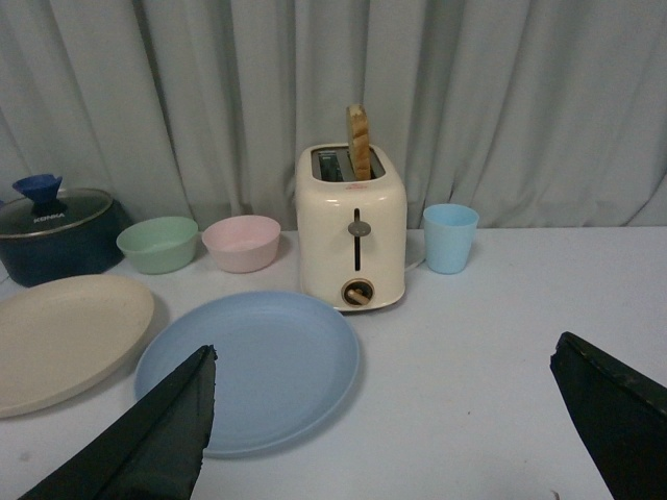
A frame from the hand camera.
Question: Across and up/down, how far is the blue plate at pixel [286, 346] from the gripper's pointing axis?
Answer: 6 centimeters to the left, 26 centimeters down.

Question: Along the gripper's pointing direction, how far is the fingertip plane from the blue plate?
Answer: 28 centimeters.

